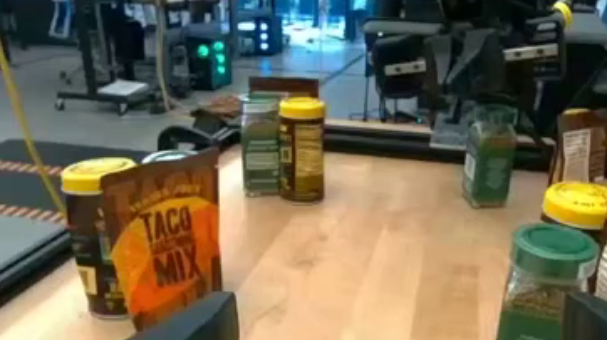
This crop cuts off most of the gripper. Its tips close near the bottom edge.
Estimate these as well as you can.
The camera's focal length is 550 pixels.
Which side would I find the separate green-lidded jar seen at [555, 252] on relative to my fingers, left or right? right
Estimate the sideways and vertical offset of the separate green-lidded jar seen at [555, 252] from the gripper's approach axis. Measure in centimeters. right: 9.3 cm, down: 4.8 cm
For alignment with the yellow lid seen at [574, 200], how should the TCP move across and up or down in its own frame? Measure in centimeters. right: 12.9 cm, down: 4.3 cm
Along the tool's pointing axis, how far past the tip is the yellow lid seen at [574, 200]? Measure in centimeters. 22.9 cm
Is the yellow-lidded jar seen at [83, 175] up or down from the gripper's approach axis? down
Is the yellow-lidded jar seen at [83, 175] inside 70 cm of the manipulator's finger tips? yes
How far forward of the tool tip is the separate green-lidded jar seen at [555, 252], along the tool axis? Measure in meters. 0.157 m
